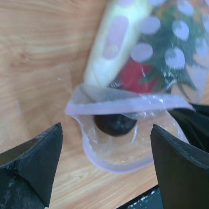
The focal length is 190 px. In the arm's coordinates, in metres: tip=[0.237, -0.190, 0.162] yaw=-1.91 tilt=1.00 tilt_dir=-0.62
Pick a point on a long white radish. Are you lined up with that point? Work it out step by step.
Long white radish: at (111, 39)
Spot straight below the gripper: (67, 122)
Offset right in the image ≈ 0.042 m
Offset up in the image ≈ 0.111 m
Image right, in the arm's axes = (cos(yaw), sin(yaw)) = (cos(-1.91), sin(-1.91)) = (-0.333, -0.943)
Image up, in the arm's axes = (-sin(yaw), cos(yaw)) = (0.943, -0.333)
Move = offset right · image right + offset up · image up = 0.042 · (-0.333, -0.943) + 0.111 · (0.943, -0.333) = (0.091, -0.077) m
Target = tip + move = (0.237, -0.190) + (0.091, -0.077) = (0.328, -0.267) m
Distance to move = √(0.091² + (-0.077)²) = 0.119 m
Lined up (within 0.02 m)? 0.119 ≥ 0.02, so no
